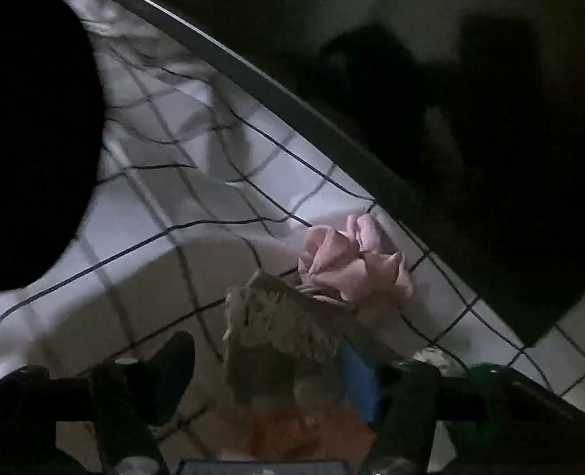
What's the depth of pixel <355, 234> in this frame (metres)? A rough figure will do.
about 0.28 metres
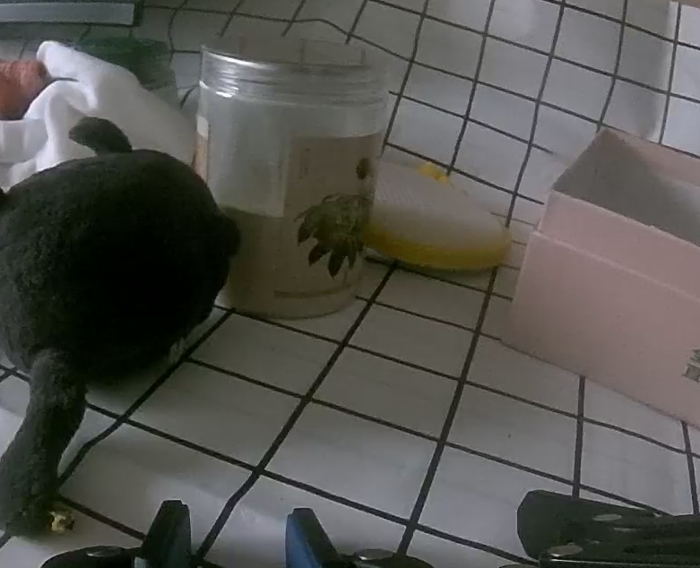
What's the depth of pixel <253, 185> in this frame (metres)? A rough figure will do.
about 0.23 metres
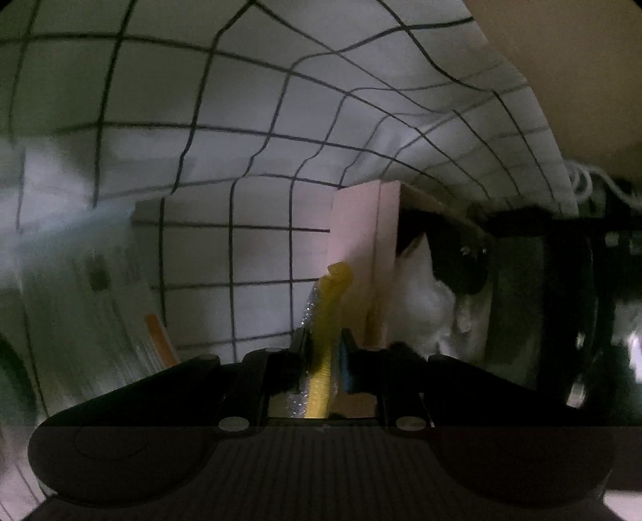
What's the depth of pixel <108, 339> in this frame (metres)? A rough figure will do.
about 0.12 metres
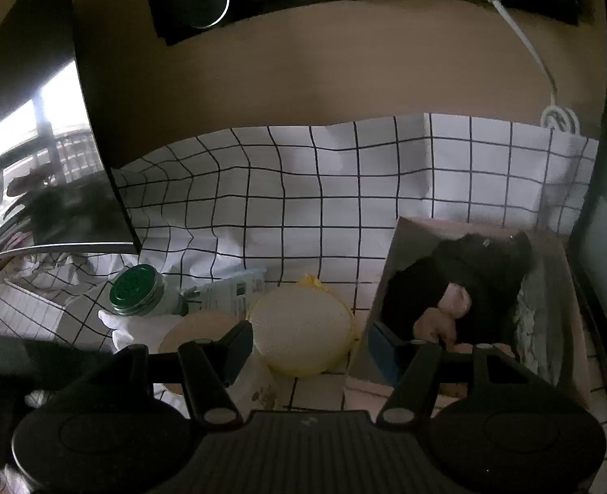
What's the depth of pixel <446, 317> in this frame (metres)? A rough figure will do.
about 0.22 metres
